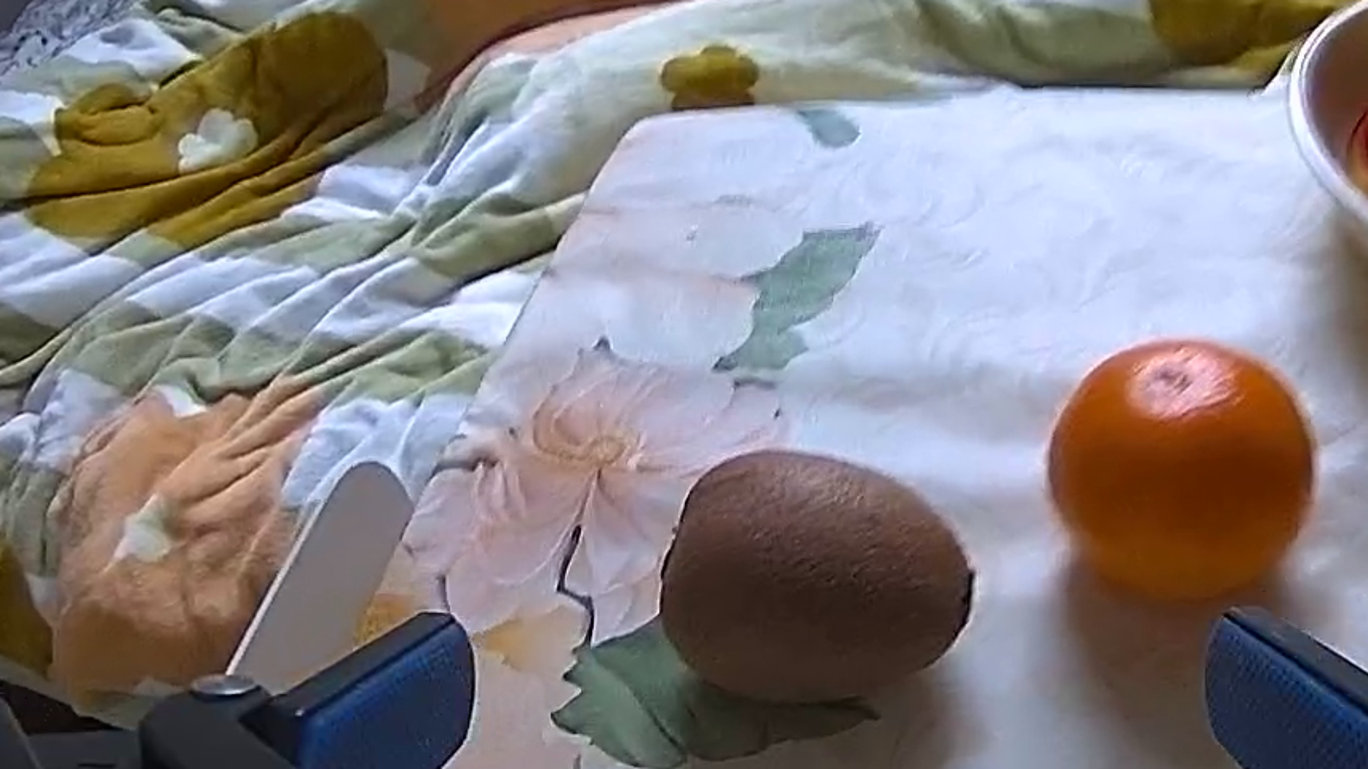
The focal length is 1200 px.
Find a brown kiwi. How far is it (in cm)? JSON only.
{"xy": [806, 575], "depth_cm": 22.2}
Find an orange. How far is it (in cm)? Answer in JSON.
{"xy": [1178, 452], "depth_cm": 22.3}
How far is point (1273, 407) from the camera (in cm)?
22.8
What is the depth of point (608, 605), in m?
0.27
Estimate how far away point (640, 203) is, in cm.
38.7
